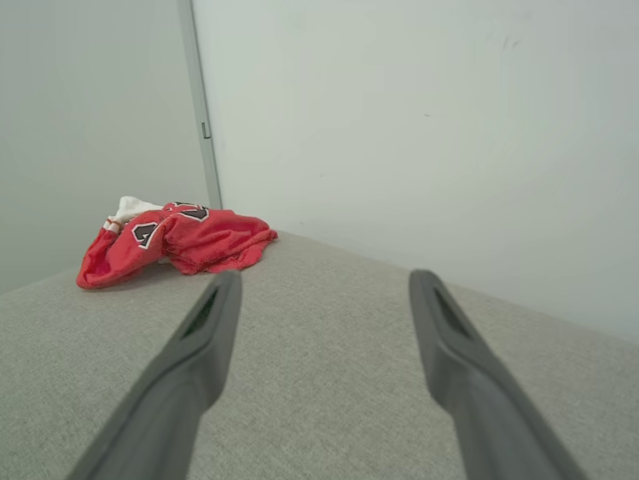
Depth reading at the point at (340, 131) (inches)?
28.4
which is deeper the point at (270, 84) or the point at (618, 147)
point at (270, 84)
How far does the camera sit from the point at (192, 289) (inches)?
17.7
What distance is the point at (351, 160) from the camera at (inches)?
28.5
